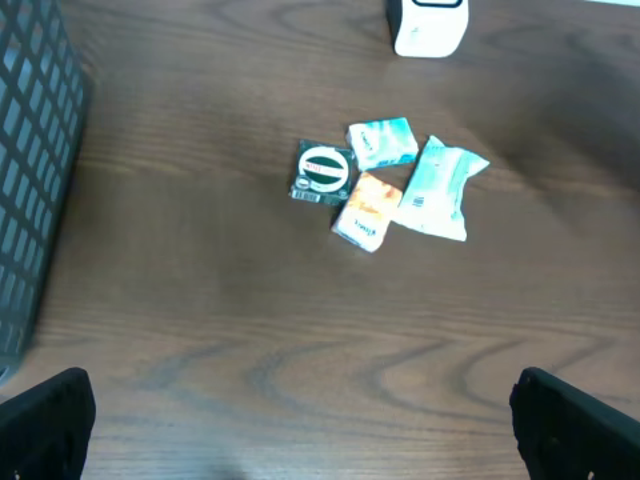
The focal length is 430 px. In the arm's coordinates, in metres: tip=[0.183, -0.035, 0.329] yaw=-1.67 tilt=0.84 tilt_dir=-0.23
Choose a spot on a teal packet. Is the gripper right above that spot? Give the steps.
Teal packet: at (327, 162)
Where the gripper would land: (244, 405)
Gap right in the image ≈ 0.077 m
Gap up in the image ≈ 0.254 m
Image right, in the arm's axes = (cos(yaw), sin(yaw)) = (cos(-1.67), sin(-1.67)) = (-0.099, -0.995)
Image up, in the arm's axes = (-sin(yaw), cos(yaw)) = (0.995, -0.099)
Move = gap right · image right + gap up · image up = 0.077 · (-0.099, -0.995) + 0.254 · (0.995, -0.099) = (0.245, -0.102) m
New position = tip + move = (0.183, -0.035) + (0.245, -0.102) = (0.428, -0.137) m
Distance to move = √(0.245² + (-0.102)²) = 0.265 m
Lined up (within 0.02 m)? 0.265 ≥ 0.02, so no
